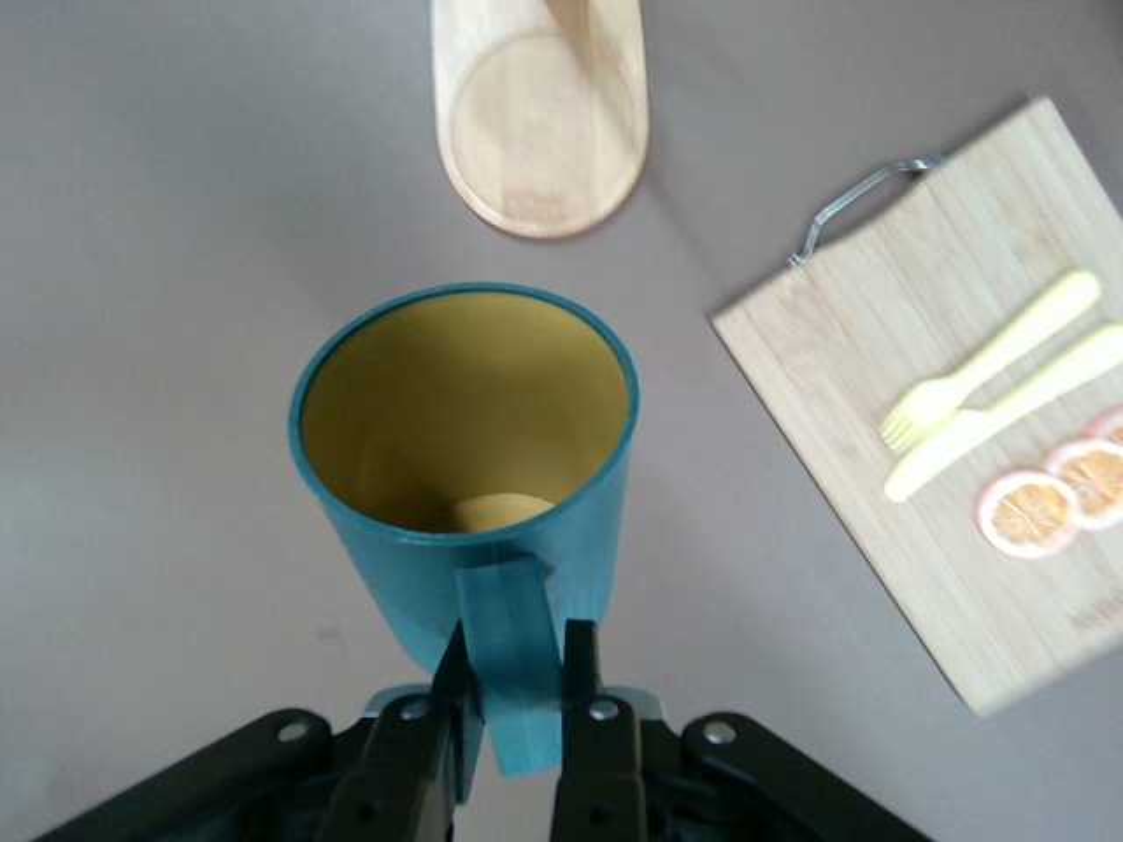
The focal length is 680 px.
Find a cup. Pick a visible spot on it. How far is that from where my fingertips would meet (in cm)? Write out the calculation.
Where the fingertips would meet: pixel (524, 685), depth ~ 16.4 cm
Cup: pixel (467, 467), depth ~ 22.4 cm
Forward = object depth - fingertip depth = 22.4 - 16.4 = 6.0 cm
Right of the fingertips ~ -2.2 cm
Down from the fingertips ~ -4.9 cm
Total distance = sqrt(forward**2 + right**2 + down**2) = sqrt(6.0**2 + (-2.2)**2 + (-4.9)**2) = 8.1 cm
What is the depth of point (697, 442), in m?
0.47
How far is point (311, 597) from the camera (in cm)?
51.0
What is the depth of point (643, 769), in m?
0.11
